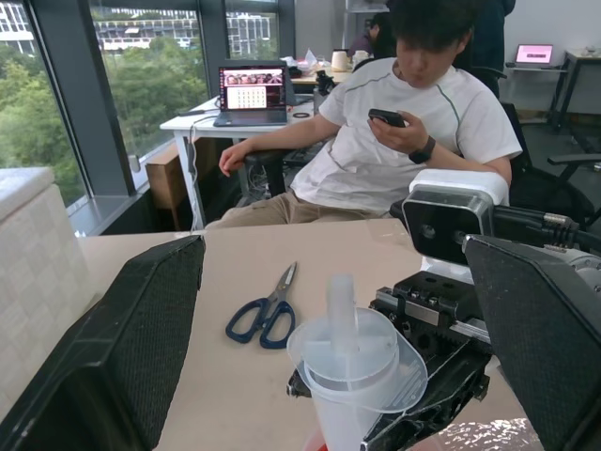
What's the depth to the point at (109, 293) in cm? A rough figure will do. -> 7
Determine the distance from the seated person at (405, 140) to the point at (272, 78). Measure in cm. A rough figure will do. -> 95
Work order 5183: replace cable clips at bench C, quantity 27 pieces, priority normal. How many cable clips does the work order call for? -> The work order calls for 27 pieces.
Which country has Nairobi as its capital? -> Kenya
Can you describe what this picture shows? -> A gripper's dark jaws reach over a table with scissors, a translucent plastic container and another robotic device, while a person in a white T-shirt sits beyond it looking at a phone in an office with large windows.
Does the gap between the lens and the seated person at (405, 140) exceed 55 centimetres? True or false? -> true
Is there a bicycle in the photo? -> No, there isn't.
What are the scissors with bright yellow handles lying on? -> The handles are dark blue; they're on the table.
